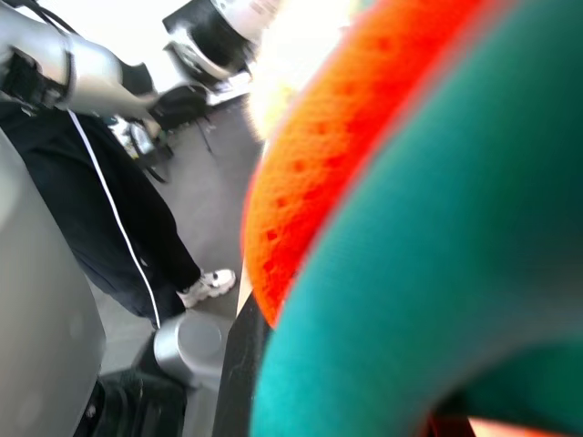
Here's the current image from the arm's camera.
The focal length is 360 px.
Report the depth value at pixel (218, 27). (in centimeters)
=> 32.8
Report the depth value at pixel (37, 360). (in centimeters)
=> 20.9
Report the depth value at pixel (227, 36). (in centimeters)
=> 33.3
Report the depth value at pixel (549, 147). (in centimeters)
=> 4.2
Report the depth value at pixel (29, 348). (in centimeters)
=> 20.4
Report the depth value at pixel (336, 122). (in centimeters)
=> 6.2
